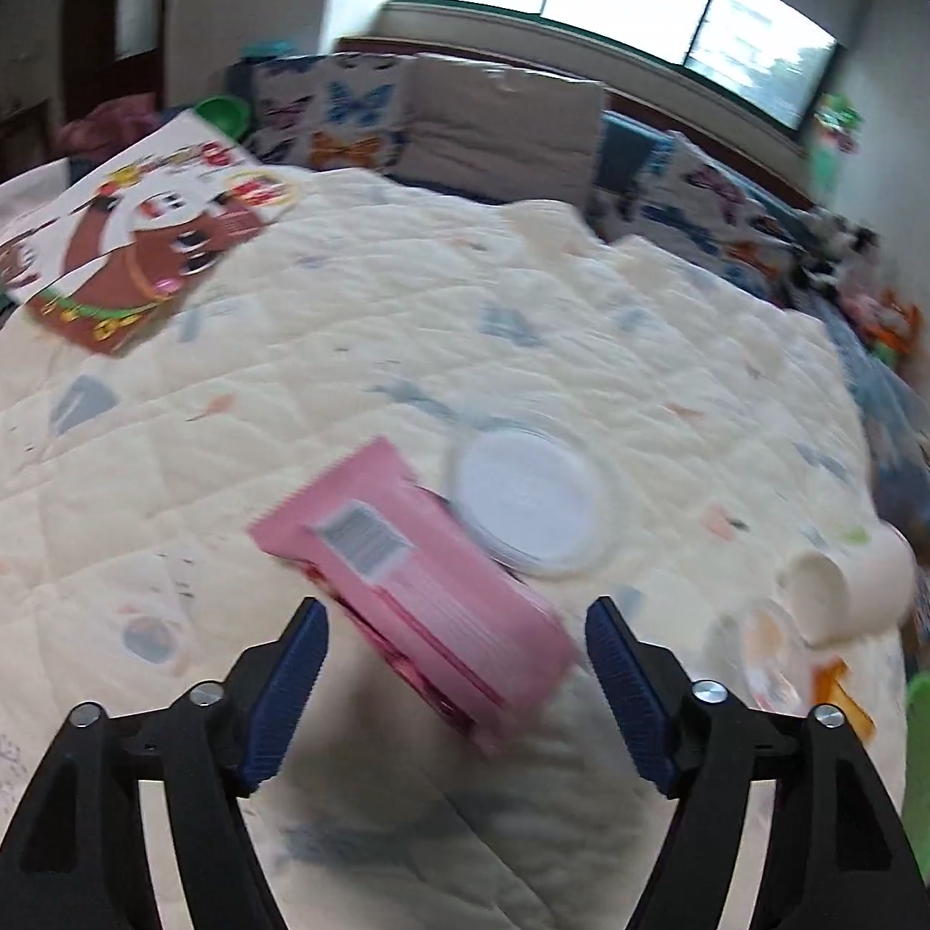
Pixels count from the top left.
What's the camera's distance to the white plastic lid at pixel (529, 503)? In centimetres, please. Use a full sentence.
The depth of the white plastic lid at pixel (529, 503) is 21.7 centimetres.
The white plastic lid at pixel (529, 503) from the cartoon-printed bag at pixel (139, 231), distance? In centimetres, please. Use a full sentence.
The direct distance between the white plastic lid at pixel (529, 503) and the cartoon-printed bag at pixel (139, 231) works out to 35.7 centimetres.
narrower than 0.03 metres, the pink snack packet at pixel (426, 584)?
no
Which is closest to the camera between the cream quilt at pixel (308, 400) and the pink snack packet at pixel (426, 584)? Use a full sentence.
From the camera's viewpoint, the closer of the cream quilt at pixel (308, 400) and the pink snack packet at pixel (426, 584) is the pink snack packet.
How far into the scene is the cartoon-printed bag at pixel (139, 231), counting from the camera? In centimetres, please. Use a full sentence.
Relative to the camera, the cartoon-printed bag at pixel (139, 231) sits at a depth of 25.2 centimetres.
